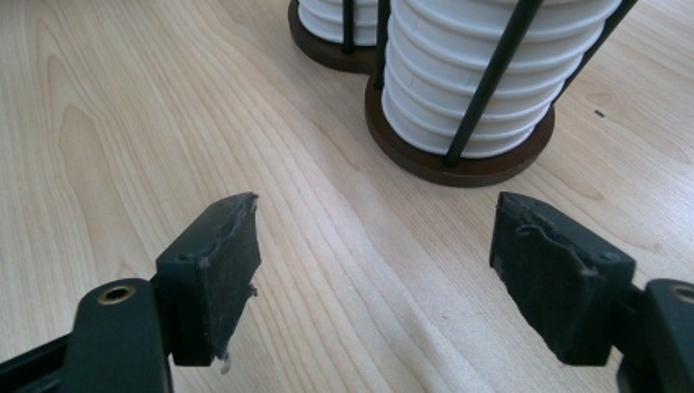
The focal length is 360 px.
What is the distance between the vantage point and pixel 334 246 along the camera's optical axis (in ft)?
0.574

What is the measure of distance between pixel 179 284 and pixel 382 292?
113mm

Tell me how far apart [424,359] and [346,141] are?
0.120 meters

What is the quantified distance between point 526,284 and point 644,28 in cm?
27.5

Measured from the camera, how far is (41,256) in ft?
0.581

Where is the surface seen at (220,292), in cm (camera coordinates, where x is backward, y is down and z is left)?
(-7.2, 1.9, 2.5)

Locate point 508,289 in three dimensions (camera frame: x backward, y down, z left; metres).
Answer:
(-0.092, 0.024, -0.042)

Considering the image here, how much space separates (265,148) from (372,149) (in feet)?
0.202

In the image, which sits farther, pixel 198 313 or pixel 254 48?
pixel 254 48

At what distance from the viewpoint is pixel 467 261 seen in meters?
0.169

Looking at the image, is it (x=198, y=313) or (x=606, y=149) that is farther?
(x=606, y=149)

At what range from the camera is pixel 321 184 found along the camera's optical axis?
0.633 feet

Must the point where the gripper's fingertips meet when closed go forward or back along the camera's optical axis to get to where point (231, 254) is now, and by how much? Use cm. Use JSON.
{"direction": "back", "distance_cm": 3.4}

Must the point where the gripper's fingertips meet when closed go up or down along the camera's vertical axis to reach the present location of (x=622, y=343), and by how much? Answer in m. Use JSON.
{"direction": "down", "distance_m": 0.021}

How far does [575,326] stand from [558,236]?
0.018 m

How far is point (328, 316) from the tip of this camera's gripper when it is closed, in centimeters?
6.8

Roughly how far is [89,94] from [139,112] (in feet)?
0.141

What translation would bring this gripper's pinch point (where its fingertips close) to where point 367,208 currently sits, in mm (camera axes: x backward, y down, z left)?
(-72, 0, -2)

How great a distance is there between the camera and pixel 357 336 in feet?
0.506

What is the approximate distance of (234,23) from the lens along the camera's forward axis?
0.265 metres

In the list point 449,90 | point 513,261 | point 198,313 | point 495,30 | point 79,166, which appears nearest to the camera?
point 198,313

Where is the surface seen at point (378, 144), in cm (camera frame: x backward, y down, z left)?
(-20.0, -2.9, -1.8)

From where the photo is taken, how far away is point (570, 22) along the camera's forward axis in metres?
0.119

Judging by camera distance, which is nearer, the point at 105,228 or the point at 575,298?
the point at 575,298

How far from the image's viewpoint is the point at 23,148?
8.34 inches

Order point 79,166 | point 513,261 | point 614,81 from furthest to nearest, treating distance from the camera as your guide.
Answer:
point 614,81
point 79,166
point 513,261

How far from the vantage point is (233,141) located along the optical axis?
0.209 m
